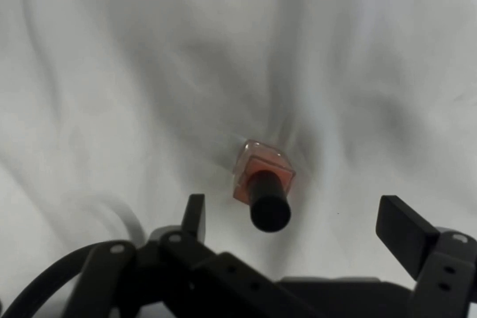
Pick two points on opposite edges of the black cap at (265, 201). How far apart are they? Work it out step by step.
Actual size ~ 1.6 cm
Opposite edges: (250, 206), (286, 196)
Size in pixels = sqrt((286 - 250)**2 + (206 - 196)**2) = 37 px
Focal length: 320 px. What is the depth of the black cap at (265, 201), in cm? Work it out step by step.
Depth = focal length * actual size / size in pixels = 320 * 1.6 / 37 = 13.8 cm
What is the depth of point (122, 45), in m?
0.194
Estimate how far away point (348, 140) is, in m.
0.207
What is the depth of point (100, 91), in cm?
20.1
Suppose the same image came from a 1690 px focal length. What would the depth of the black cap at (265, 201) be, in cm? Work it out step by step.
Depth = focal length * actual size / size in pixels = 1690 * 1.6 / 37 = 73.1 cm
